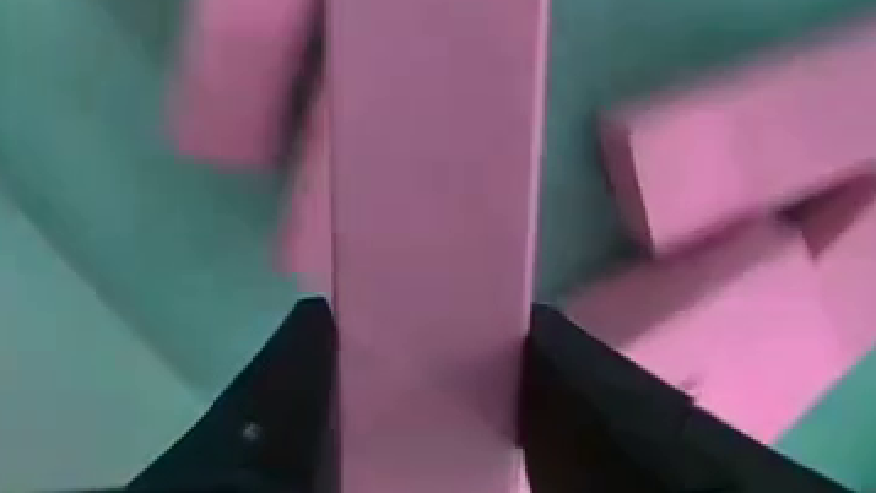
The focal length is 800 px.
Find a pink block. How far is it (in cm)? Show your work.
Pixel: (430, 204)
Edge pixels: (332, 242), (536, 242)
Size in the image = 536 − 332 = 204 px
Actual size ≈ 2.3 cm
Distance = focal length × actual size / size in the image = 800 × 2.3 / 204 = 9.0 cm
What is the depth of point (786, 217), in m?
0.155
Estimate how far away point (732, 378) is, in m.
0.151
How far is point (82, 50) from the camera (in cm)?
13.9
